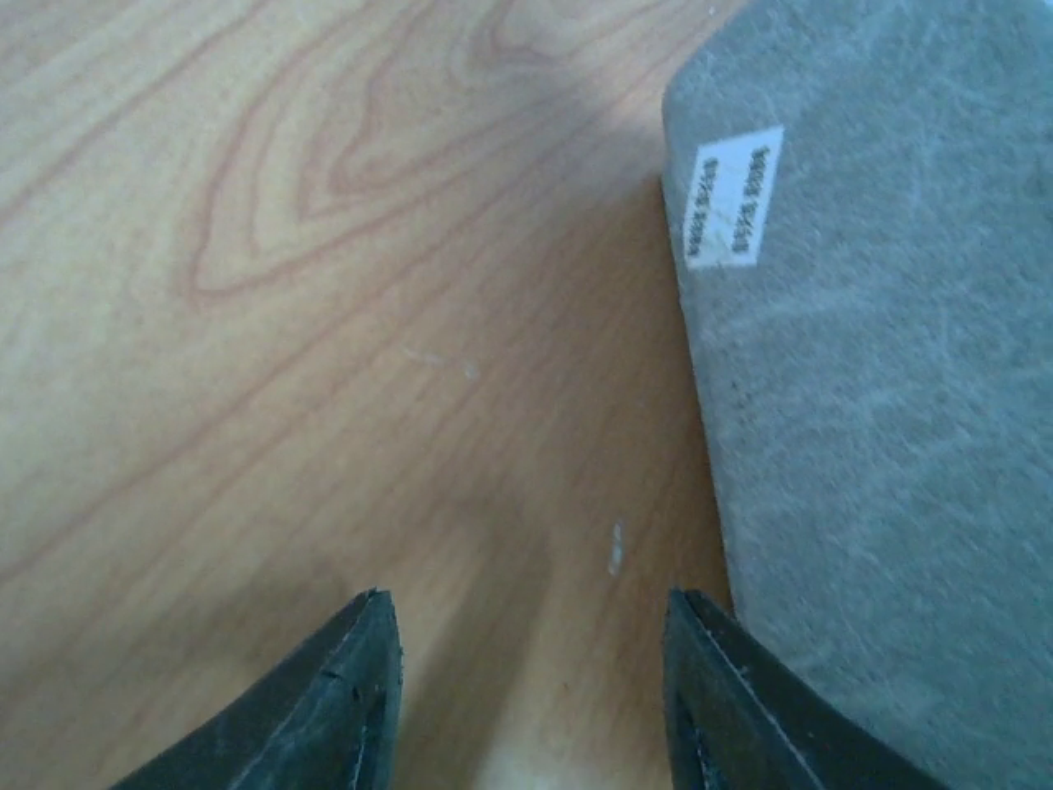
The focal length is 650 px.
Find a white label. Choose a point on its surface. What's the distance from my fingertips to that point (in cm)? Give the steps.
Where the fingertips would meet: at (530, 632), depth ≈ 9.5 cm
White label: at (732, 180), depth ≈ 12.2 cm
Ahead = object depth - fingertip depth = 12.2 - 9.5 = 2.7 cm
Right of the fingertips ≈ 3.9 cm
Down from the fingertips ≈ -7.6 cm
Straight-line distance = √(ahead² + right² + down²) = √(2.7² + 3.9² + (-7.6)²) = 9.0 cm
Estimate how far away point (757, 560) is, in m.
0.108
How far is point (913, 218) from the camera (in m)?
0.089
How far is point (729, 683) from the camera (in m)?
0.066
